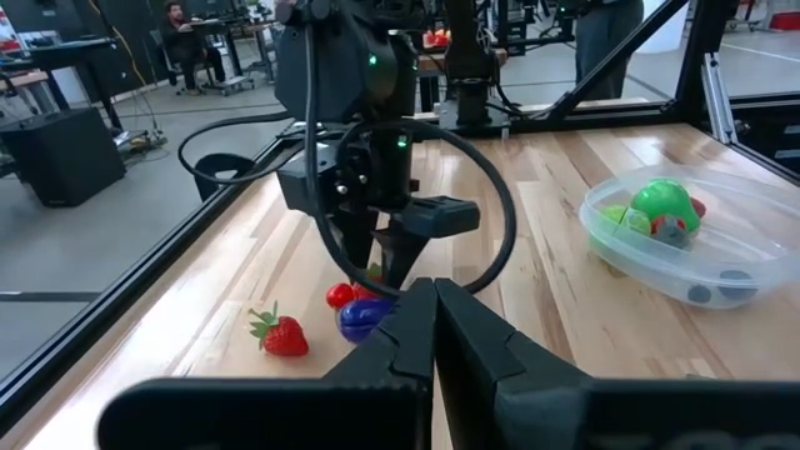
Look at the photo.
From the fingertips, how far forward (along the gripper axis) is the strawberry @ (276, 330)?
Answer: 177 millimeters
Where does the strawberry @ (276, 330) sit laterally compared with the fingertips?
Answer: 111 millimeters left
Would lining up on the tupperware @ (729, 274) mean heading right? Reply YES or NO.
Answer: YES
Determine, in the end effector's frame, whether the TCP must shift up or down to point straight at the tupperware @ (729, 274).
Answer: down
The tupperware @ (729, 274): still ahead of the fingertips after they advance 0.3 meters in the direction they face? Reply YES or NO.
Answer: NO
